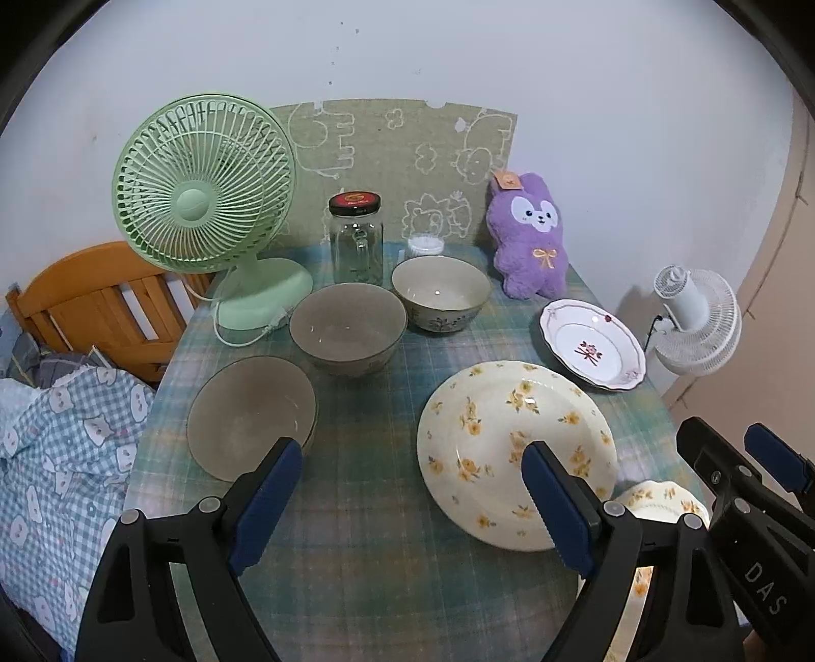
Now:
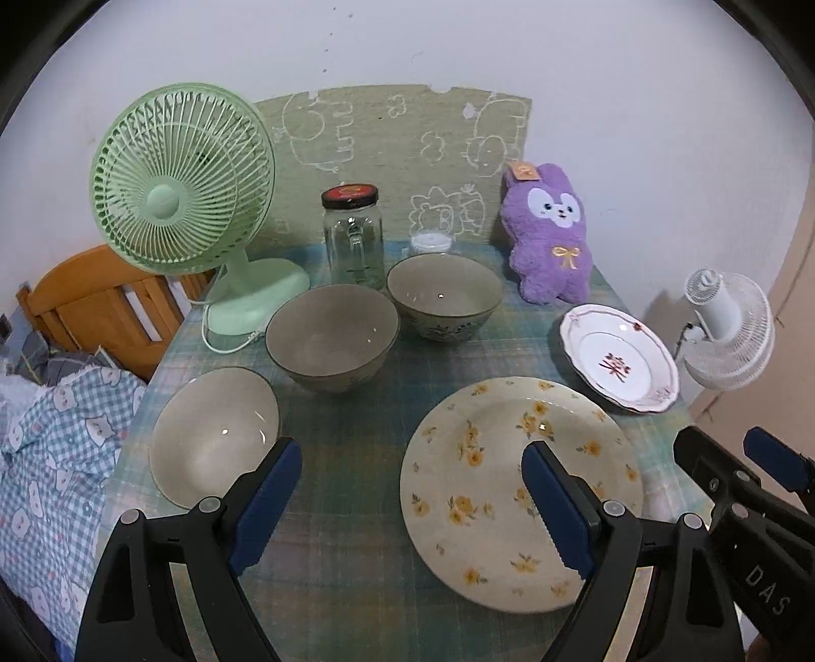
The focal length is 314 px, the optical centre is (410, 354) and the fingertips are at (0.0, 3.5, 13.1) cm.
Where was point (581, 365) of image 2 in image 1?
[559, 352]
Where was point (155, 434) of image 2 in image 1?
[189, 421]
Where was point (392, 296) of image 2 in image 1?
[398, 293]
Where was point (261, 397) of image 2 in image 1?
[294, 382]
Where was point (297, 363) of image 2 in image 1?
[321, 351]
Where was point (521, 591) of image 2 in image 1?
[524, 533]
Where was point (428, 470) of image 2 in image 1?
[439, 437]
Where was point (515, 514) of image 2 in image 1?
[511, 473]
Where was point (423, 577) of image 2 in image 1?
[440, 529]
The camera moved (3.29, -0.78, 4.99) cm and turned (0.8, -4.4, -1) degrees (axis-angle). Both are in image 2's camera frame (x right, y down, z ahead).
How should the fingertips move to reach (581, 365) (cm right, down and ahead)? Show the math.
Match in image 1: (559, 352)
Lens distortion: too large to triangulate
Depth ≈ 29.9 cm
Right of the camera ≈ 18.2 cm
Down from the camera ≈ 1.2 cm
From the fingertips = (right, down, depth) − fingertips = (18.2, 1.2, 29.9) − (0.0, 3.5, 13.1) = (18.2, -2.3, 16.8) cm
Would closing now pinch that exact spot? no
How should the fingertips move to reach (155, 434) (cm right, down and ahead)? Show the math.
Match in image 1: (189, 421)
Lens distortion: too large to triangulate
Depth ≈ 18.9 cm
Right of the camera ≈ -21.2 cm
Down from the camera ≈ 6.6 cm
From the fingertips = (right, down, depth) − fingertips = (-21.2, 6.6, 18.9) − (0.0, 3.5, 13.1) = (-21.2, 3.1, 5.8) cm
Would closing now pinch that exact spot? no
